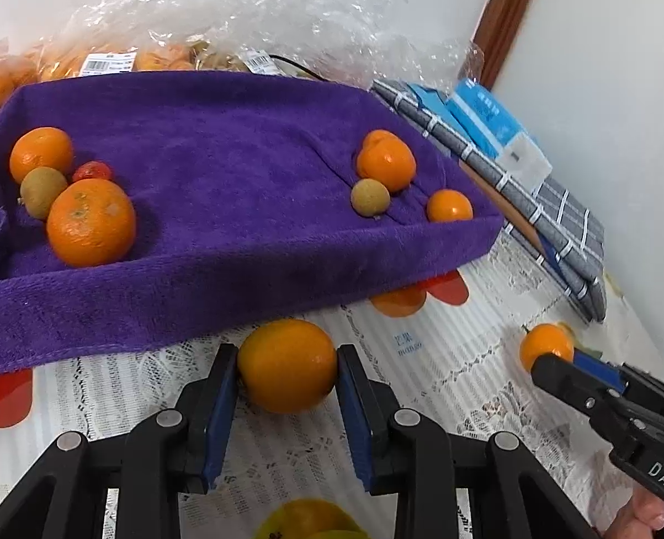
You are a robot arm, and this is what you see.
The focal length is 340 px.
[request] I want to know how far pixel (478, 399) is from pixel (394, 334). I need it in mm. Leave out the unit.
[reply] 59
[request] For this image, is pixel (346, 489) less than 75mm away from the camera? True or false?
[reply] false
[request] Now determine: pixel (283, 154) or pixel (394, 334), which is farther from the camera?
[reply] pixel (283, 154)
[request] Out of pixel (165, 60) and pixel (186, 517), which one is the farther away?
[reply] pixel (165, 60)
